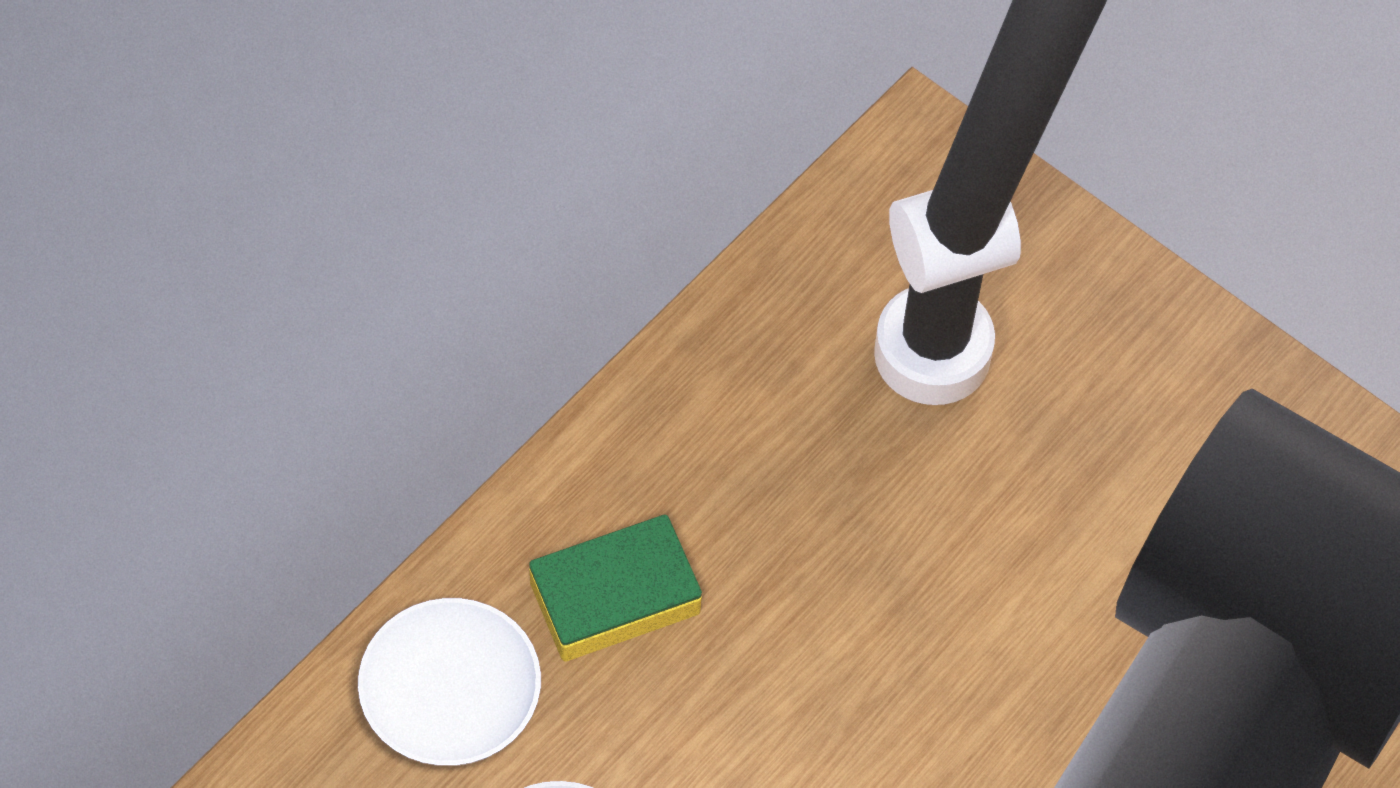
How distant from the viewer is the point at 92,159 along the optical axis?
3.052 meters

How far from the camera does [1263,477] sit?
1.270m

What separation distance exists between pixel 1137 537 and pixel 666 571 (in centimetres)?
31.5

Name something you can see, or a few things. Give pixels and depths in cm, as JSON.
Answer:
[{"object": "sponge", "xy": [615, 587], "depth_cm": 205.0}]

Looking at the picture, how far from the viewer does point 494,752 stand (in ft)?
6.540

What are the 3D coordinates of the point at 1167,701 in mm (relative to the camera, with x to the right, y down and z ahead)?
(185, 121, 1267)

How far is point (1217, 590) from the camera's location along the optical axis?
1269 millimetres

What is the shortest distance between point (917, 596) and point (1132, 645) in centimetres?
14.2

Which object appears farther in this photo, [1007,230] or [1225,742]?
[1007,230]

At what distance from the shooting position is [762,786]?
2.020 metres

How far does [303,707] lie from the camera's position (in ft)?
6.684

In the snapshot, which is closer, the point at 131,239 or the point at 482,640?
the point at 482,640

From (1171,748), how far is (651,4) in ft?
6.512

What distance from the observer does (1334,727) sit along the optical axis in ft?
4.179

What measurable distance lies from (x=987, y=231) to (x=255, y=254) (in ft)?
3.887

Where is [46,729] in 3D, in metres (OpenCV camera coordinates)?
(-0.564, 0.289, 2.767)

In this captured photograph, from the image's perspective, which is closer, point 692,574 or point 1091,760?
point 1091,760

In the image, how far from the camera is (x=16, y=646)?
2804mm
